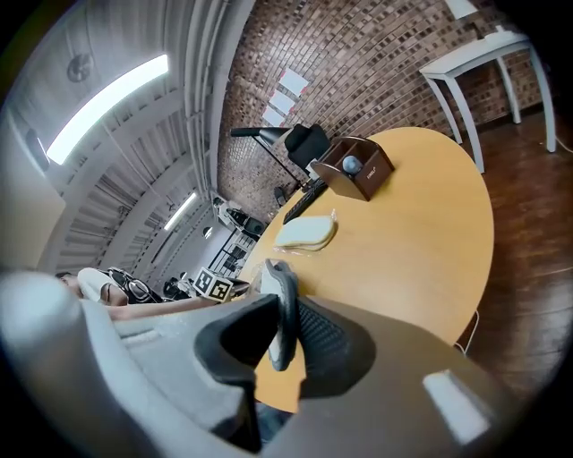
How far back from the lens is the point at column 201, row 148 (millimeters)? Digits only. 2329
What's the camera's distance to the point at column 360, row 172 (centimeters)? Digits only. 22.4
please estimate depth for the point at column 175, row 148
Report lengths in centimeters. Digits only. 207.4
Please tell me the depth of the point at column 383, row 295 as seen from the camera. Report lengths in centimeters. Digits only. 12.7
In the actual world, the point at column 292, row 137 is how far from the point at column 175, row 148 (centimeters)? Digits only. 258.5
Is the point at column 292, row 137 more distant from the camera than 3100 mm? No
